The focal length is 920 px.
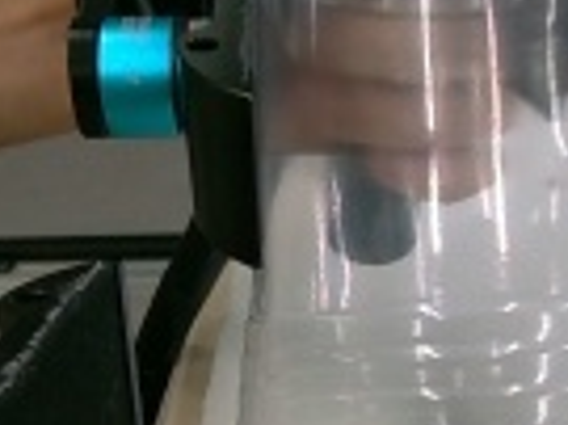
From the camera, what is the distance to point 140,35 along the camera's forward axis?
13.6cm

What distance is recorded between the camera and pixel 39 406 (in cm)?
8.1

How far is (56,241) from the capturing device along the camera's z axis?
4.943 feet

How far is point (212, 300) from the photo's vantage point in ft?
1.239

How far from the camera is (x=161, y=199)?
5.249ft

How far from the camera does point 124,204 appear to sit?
1598 mm

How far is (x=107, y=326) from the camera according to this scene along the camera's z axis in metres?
0.096

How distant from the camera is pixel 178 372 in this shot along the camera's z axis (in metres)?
0.343

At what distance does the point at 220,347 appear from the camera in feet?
1.153
